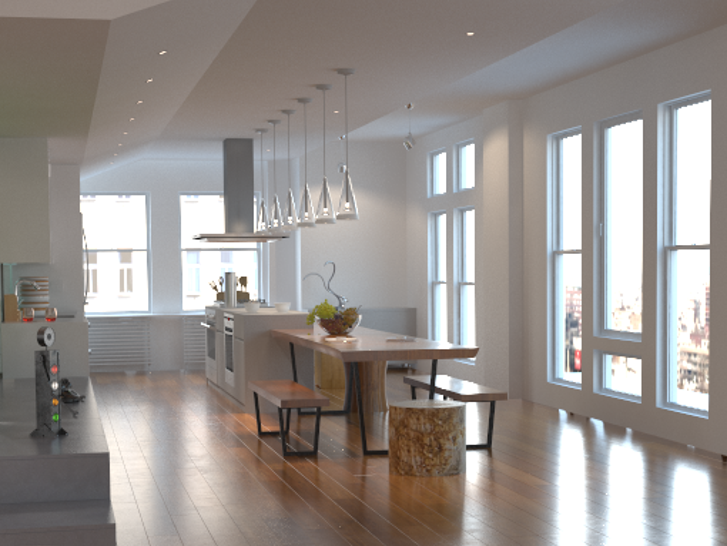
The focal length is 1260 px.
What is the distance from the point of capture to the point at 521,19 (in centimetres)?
684

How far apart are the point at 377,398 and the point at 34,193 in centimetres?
325

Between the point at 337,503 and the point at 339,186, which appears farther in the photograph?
the point at 339,186

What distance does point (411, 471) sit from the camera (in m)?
7.32

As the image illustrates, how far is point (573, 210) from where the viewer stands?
10.7 m

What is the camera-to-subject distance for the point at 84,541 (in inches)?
206

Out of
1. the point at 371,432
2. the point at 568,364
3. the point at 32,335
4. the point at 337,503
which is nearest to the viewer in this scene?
the point at 337,503

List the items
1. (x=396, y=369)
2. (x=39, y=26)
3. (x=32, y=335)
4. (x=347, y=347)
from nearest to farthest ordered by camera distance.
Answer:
(x=39, y=26), (x=347, y=347), (x=32, y=335), (x=396, y=369)

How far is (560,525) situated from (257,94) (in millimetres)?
4802

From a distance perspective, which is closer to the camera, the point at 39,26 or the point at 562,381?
the point at 39,26

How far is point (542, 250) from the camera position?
1108 cm

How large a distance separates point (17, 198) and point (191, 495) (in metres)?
4.06

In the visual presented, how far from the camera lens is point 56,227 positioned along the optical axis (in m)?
12.4

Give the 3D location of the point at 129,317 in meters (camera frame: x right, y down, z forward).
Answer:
(-2.79, 0.53, 14.95)

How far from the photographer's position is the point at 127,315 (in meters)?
14.9

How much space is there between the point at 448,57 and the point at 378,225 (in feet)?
23.9

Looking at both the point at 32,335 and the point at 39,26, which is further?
the point at 32,335

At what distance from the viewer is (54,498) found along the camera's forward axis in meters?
5.77

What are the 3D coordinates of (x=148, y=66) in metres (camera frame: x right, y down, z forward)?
(-1.21, -1.16, 7.19)

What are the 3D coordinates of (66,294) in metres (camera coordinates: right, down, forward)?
(-2.94, 0.21, 12.44)

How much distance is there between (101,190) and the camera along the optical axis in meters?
15.1

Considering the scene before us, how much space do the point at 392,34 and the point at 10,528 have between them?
3.56 m

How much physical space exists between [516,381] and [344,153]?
4649 mm
